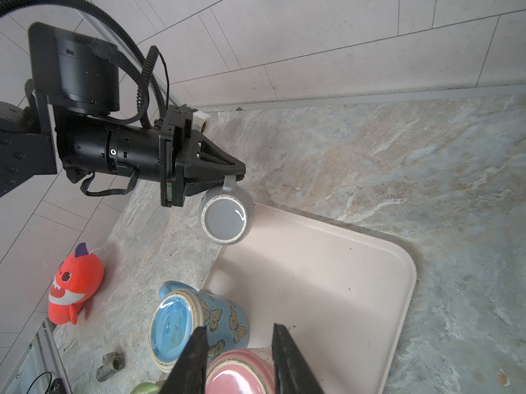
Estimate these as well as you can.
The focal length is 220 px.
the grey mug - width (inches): 2.8
